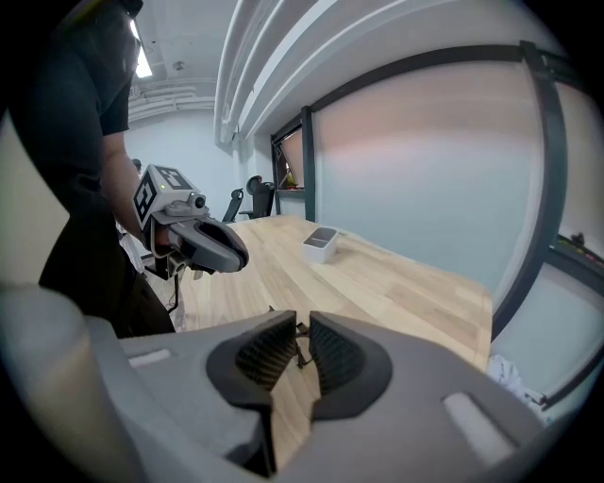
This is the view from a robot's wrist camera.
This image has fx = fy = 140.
depth from camera for the box seen at 321,241
I need it in inches. Don't guess: give 'none' if it isn't shown.
roughly 20.3 inches

Does the camera see the point at 377,226 at a greater distance than the point at 402,278? Yes or no?
yes

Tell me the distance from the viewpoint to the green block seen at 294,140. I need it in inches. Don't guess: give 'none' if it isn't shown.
none

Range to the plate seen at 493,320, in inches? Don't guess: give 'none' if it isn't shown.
none

